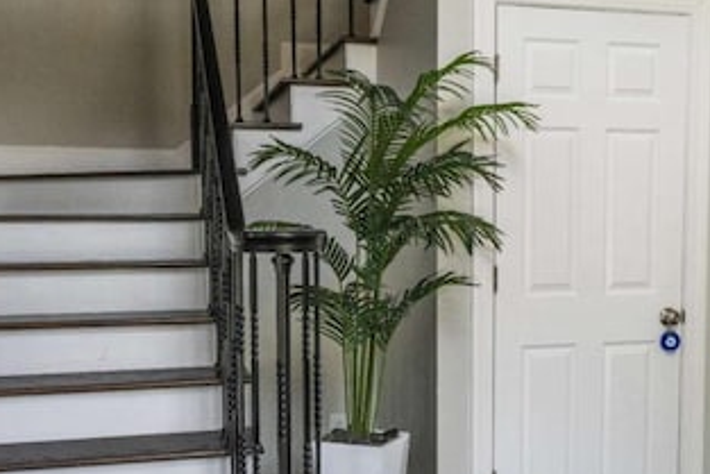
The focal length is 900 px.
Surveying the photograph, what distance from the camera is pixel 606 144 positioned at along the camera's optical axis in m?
3.25

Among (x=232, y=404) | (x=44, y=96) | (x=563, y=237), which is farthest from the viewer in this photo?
(x=44, y=96)

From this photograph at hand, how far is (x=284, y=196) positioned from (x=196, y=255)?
447mm

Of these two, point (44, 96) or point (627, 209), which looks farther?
point (44, 96)

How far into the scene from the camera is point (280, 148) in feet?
9.75

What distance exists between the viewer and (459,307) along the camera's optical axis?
10.4 feet

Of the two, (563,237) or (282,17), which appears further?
(282,17)

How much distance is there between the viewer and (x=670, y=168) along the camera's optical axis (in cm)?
330

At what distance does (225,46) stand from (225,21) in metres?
0.13

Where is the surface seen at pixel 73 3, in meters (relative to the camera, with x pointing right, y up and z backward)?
(-1.45, 1.20, -4.89)

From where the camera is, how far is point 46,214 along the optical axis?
12.9ft

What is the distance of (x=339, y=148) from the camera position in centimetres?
382

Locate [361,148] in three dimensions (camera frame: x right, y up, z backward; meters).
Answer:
(0.03, 0.29, -3.03)

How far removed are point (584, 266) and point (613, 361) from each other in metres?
0.38

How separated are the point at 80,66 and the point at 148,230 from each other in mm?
1531

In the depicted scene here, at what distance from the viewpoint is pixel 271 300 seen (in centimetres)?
408

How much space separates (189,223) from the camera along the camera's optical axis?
3.79 m

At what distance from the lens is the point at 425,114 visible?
127 inches

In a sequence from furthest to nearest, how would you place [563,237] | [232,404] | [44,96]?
[44,96] → [563,237] → [232,404]

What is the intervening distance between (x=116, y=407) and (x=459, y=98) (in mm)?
1577

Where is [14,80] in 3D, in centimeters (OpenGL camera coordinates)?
(-172, 79, -479)

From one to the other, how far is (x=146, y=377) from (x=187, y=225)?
0.82 meters

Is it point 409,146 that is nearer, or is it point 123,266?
point 409,146
